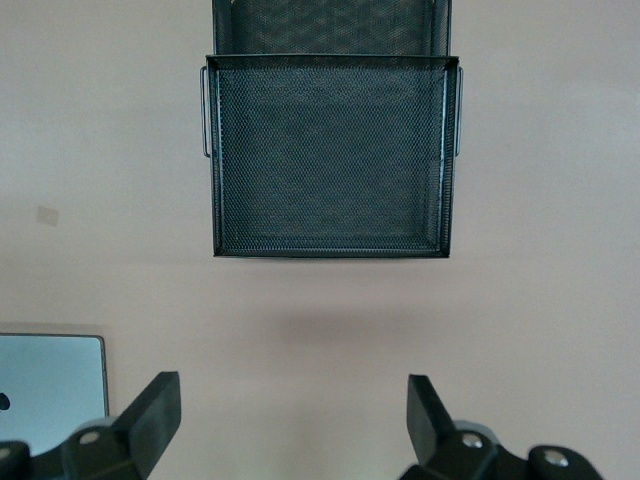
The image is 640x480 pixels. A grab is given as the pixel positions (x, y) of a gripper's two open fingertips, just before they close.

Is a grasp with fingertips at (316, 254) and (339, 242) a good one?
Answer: No

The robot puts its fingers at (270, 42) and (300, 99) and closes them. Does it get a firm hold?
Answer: Yes

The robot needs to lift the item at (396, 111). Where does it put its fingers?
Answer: [[327, 261], [328, 235]]

